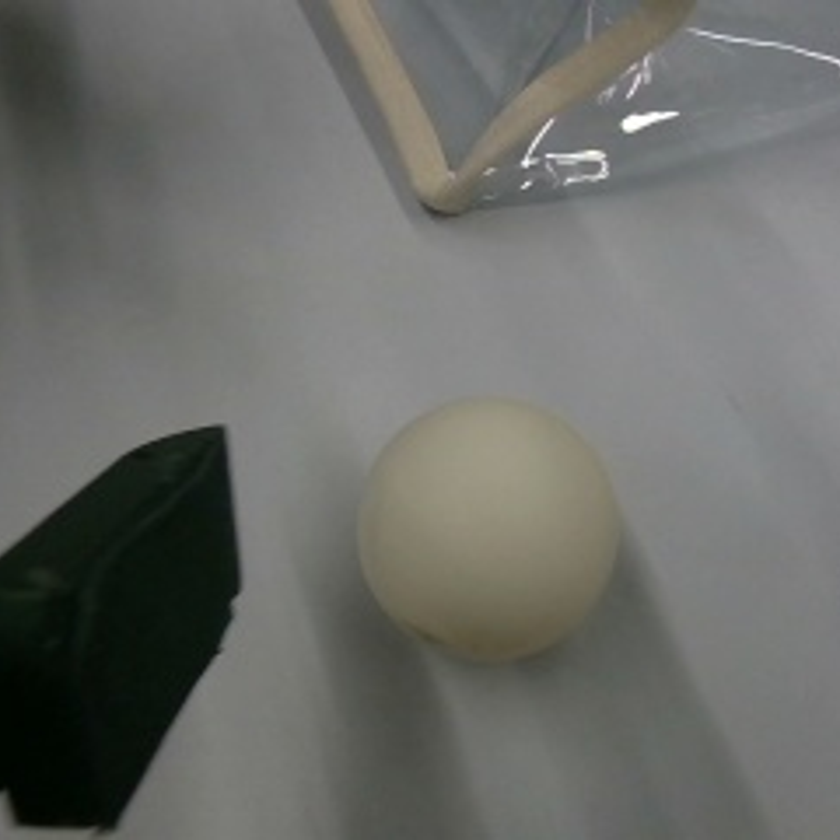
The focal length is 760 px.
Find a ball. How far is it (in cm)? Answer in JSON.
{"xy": [491, 526], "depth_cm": 10.1}
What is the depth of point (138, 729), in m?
0.067
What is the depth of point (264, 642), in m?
0.128
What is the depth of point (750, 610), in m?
0.132
